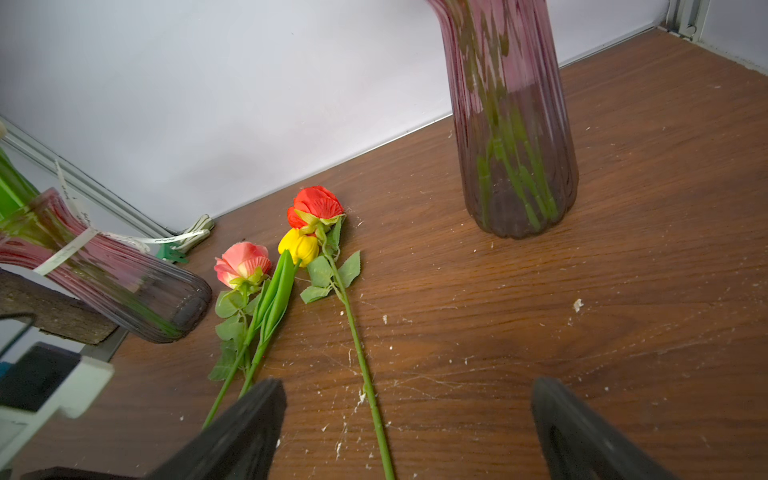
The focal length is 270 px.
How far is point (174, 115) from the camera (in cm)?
54.0
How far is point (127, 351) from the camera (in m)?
0.482
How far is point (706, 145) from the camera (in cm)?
23.6
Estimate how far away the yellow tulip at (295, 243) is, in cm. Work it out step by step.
Physical size ≈ 5.7 cm
Endpoints: (284, 235), (315, 258)
Size in the image = √((315 − 284)² + (258 − 235)²) = 39 px
Depth = focal length × physical size ÷ size in the image = 270 × 5.7 ÷ 39 = 39.5 cm
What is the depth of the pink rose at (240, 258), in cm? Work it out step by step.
Physical size ≈ 5.2 cm
Endpoints: (235, 244), (247, 279)
Size in the image = √((247 − 235)² + (279 − 244)²) = 37 px
Depth = focal length × physical size ÷ size in the image = 270 × 5.2 ÷ 37 = 37.9 cm
